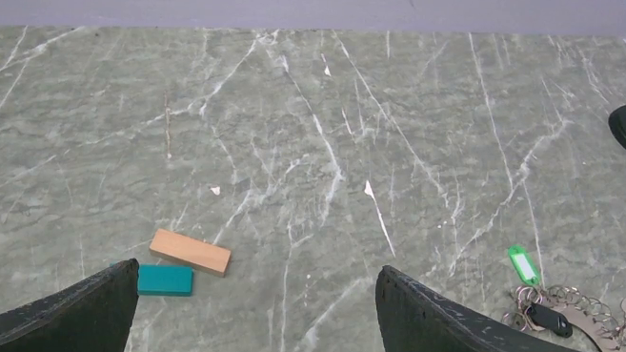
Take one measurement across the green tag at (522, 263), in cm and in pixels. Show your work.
Actual span ≈ 4.9 cm
Edge pixels: (513, 246), (535, 286)
Span in the image = √((535 - 513)² + (286 - 246)²) = 46 px
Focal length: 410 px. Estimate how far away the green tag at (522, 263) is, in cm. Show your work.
Depth = focal length × actual span / span in the image = 410 × 4.9 / 46 = 43.7 cm
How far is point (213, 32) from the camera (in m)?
0.572
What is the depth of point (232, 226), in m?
0.433
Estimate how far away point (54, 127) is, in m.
0.456
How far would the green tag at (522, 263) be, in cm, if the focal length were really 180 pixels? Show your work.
Depth = focal length × actual span / span in the image = 180 × 4.9 / 46 = 19.2 cm
